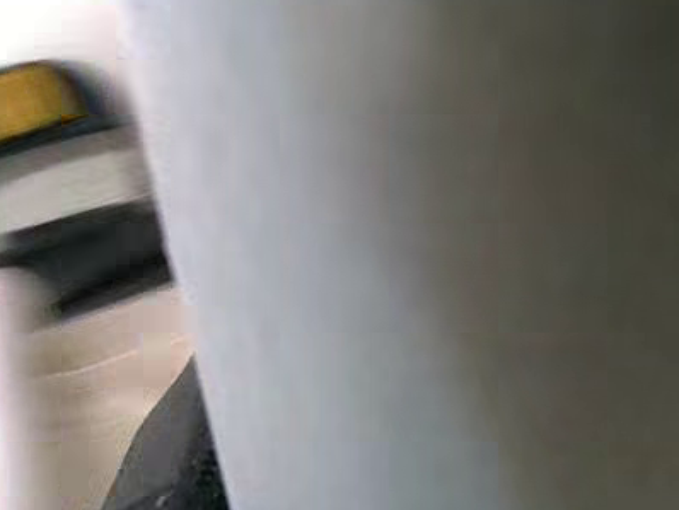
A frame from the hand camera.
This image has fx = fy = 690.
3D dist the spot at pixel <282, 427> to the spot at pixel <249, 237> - 1.8 centimetres
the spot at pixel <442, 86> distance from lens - 5.5 centimetres
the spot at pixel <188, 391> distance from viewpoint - 6.9 centimetres
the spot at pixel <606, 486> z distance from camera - 5.8 centimetres
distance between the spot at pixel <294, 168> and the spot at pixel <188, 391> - 2.5 centimetres
